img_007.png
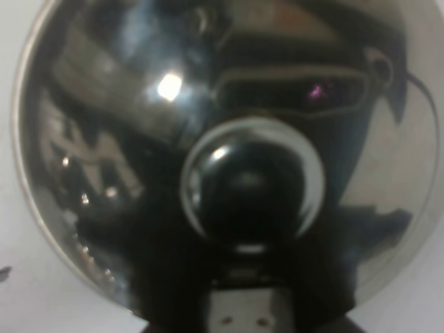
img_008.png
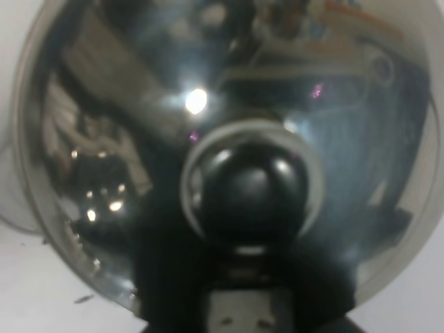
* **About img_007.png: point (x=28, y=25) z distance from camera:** 0.156 m
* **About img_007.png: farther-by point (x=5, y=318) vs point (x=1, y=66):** 0.082 m
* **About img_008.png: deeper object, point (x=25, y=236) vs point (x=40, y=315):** point (x=40, y=315)
